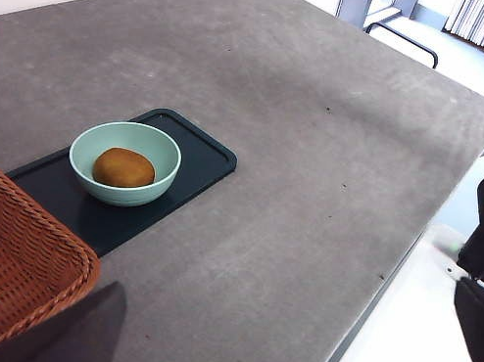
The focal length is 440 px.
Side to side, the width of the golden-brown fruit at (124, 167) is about 6.8cm.
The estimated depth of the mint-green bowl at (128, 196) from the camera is 49.6cm.
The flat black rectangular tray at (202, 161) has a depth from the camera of 62.5cm.
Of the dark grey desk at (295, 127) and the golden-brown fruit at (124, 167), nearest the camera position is the golden-brown fruit.
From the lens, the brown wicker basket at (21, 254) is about 44.3cm away.
